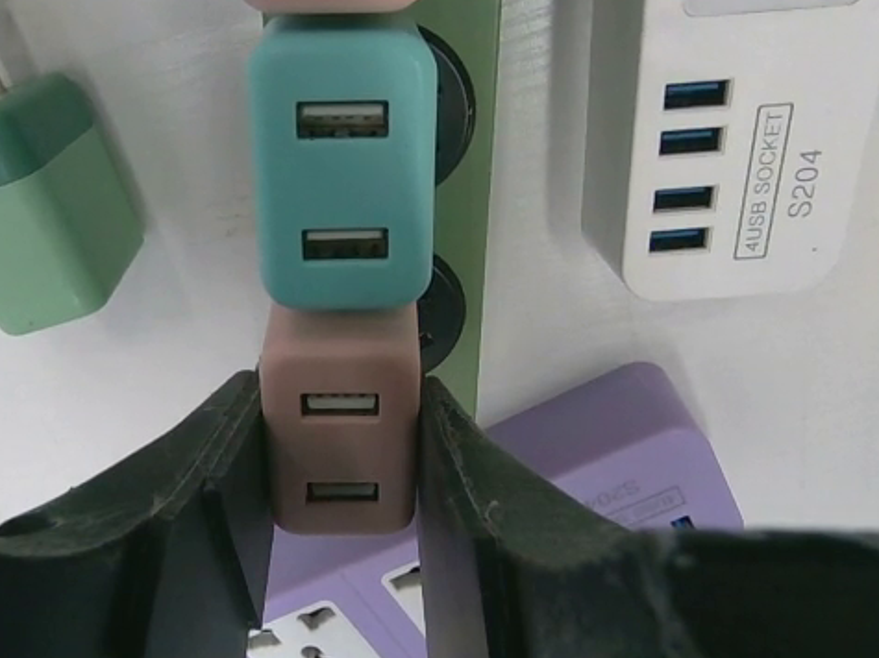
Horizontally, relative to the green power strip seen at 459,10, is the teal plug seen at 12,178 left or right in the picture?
Left
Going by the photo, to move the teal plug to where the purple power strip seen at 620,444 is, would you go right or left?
Right
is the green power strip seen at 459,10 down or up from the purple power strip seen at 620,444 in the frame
Up
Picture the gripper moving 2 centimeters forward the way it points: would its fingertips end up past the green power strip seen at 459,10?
No
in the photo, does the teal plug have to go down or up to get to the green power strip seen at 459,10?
Up
